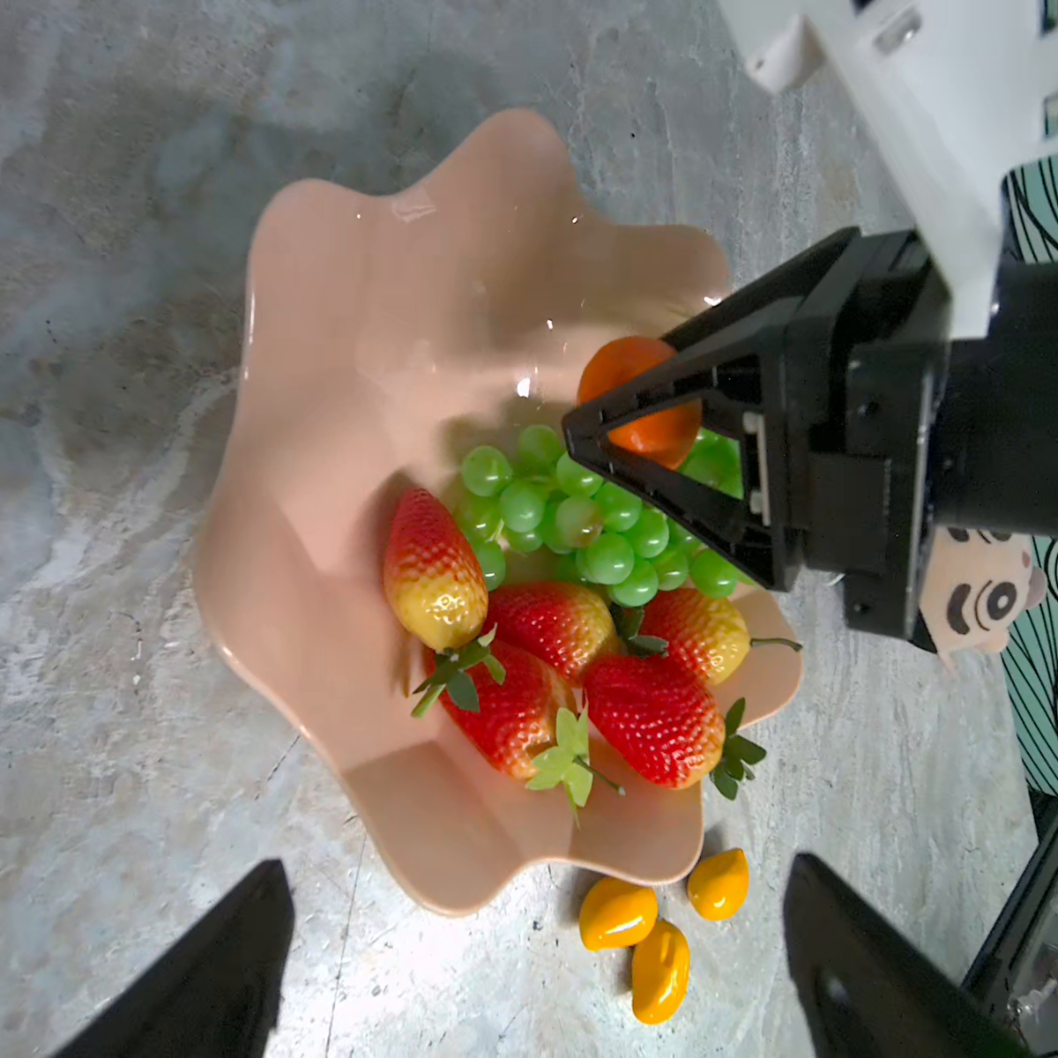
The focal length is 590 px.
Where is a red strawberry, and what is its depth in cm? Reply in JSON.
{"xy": [432, 575], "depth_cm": 19.7}
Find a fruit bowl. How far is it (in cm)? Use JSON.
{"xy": [438, 302], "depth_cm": 22.6}
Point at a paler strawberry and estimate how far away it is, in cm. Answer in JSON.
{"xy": [696, 622], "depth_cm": 24.5}
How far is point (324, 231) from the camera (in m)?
0.17
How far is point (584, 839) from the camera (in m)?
0.21
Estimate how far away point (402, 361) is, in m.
0.23
